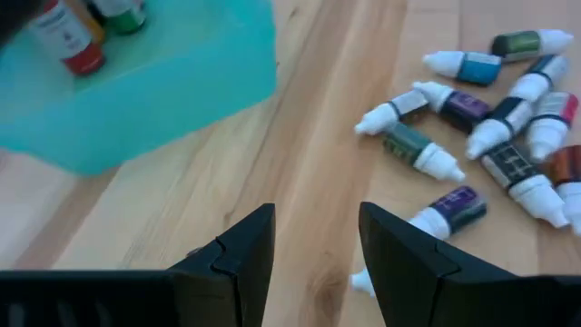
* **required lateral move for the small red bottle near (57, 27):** left
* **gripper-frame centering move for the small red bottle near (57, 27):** 0.204m left, 0.081m up
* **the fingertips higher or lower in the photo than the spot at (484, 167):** lower
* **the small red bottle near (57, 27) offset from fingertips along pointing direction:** 0.167m
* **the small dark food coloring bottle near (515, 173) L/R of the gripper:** right
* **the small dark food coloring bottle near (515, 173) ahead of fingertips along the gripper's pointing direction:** 0.047m
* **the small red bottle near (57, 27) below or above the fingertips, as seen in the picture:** above
